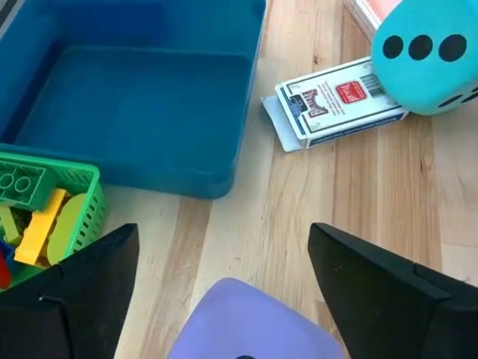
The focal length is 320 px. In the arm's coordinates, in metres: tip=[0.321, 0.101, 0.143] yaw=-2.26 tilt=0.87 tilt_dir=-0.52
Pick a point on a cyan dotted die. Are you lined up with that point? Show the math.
Cyan dotted die: at (441, 50)
Where the gripper would land if it went straight down: (245, 284)
Error right in the image ≈ 0.144 m
Error up in the image ≈ 0.146 m
Image right, in the arm's axes = (cos(yaw), sin(yaw)) = (cos(-2.26), sin(-2.26)) = (-0.636, -0.772)
Image up, in the arm's axes = (-sin(yaw), cos(yaw)) = (0.772, -0.636)
Move = error right * image right + error up * image up = 0.144 * (-0.636, -0.772) + 0.146 * (0.772, -0.636) = (0.021, -0.204) m
Goal = tip + move = (0.321, 0.101) + (0.021, -0.204) = (0.342, -0.103) m
Length of the move = sqrt(0.021^2 + (-0.204)^2) = 0.205 m
Lined up (within 0.02 m)? 0.205 >= 0.02, so no
